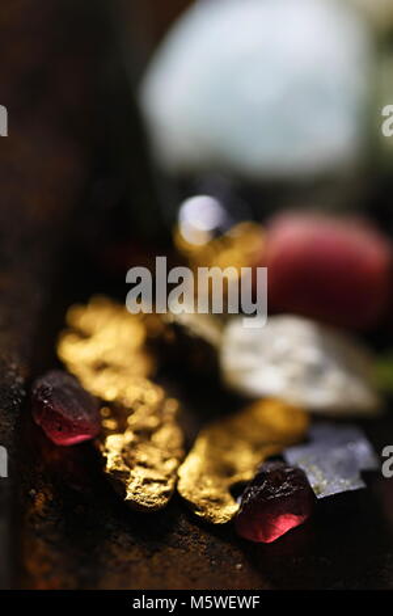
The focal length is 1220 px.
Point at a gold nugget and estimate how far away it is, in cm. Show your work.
Position in the image: (129, 400)
Opposite edges: (92, 300), (160, 507)
Size in pixels = √((160 − 92)² + (507 − 300)²) = 218 px
True size ≈ 1.5 cm
Distance from the camera = focal length × true size / size in pixels = 1220 × 1.5 / 218 = 8.4 cm
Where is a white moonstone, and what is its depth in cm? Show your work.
Position in the image: (299, 366)
Opposite edges: (222, 344), (372, 385)
Size in pixels = √((372 − 222)² + (385 − 344)²) = 156 px
True size ≈ 1.2 cm
Distance from the camera = focal length × true size / size in pixels = 1220 × 1.2 / 156 = 9.4 cm
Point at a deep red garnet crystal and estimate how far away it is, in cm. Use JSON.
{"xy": [274, 502], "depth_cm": 7.6}
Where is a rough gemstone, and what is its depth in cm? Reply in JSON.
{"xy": [334, 459], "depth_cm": 8.1}
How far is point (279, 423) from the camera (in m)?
0.09
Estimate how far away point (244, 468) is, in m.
0.08
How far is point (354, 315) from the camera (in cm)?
10.0
